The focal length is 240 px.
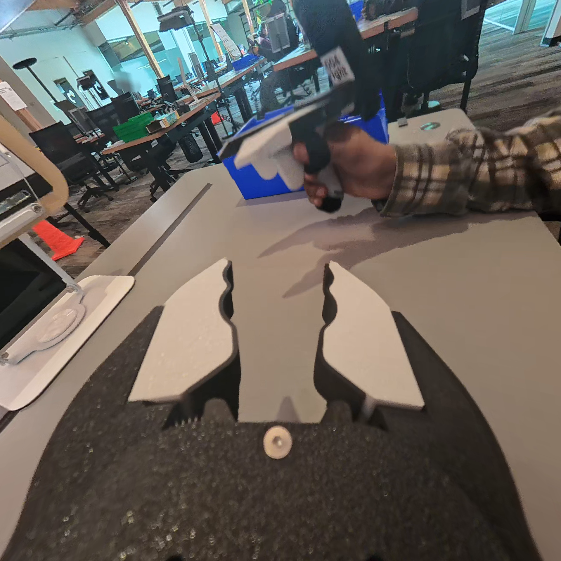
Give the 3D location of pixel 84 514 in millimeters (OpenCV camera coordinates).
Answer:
(-33, 40, 40)

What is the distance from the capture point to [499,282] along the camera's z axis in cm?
22.2

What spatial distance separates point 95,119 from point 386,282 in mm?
3583

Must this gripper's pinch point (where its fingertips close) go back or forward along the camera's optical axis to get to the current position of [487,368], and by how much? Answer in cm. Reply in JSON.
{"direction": "forward", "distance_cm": 3.7}

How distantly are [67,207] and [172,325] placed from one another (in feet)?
4.515

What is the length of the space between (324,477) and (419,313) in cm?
22.0

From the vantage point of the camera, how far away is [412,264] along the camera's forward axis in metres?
0.266

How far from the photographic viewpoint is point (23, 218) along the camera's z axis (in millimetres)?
303

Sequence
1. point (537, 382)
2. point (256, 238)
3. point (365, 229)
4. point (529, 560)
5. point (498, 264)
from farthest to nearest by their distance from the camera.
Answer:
point (256, 238)
point (365, 229)
point (498, 264)
point (537, 382)
point (529, 560)

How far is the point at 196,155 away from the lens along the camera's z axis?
3103 millimetres

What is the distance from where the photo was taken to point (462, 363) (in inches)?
7.38

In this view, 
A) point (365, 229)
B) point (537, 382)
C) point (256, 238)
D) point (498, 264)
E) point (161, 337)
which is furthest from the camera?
point (256, 238)

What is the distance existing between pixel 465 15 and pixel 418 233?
1.636m

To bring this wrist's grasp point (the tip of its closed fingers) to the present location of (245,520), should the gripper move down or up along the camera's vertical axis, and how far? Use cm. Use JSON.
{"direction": "down", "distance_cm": 5.0}

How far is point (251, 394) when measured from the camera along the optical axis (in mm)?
221

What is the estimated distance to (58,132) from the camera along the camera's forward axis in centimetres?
303.9

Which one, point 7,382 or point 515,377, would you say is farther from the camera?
point 7,382

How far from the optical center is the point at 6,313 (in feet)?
2.838

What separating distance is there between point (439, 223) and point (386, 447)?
322 mm

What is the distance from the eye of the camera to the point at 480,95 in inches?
88.33

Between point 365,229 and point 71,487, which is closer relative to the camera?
point 71,487

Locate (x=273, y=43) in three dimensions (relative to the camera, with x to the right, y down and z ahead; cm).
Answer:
(-8.5, -307.4, 305.1)

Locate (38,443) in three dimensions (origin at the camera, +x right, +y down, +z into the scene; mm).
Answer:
(-261, 176, 254)

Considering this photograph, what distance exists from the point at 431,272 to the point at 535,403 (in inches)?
5.18

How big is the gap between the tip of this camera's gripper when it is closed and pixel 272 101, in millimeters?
4512

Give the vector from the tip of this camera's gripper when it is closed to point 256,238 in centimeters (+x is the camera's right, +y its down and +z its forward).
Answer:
(-4.0, -6.2, 25.4)
